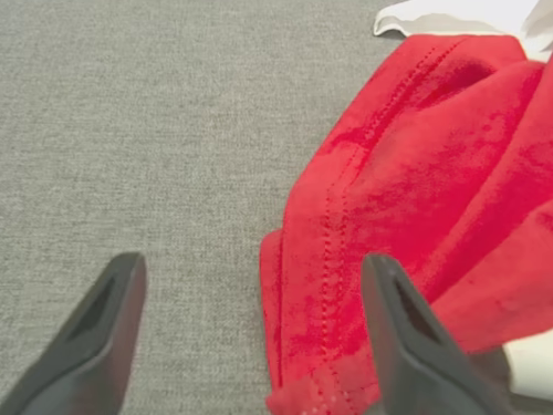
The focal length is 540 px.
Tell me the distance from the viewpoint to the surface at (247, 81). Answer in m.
Approximately 0.250m.

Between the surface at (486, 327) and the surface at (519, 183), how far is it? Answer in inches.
roughly 2.1in

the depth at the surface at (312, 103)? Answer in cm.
23.9cm from the camera.

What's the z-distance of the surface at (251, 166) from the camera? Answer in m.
Roughly 0.205m.

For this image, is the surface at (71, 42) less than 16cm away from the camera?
no

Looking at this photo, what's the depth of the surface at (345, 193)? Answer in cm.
Estimated at 16.5cm.

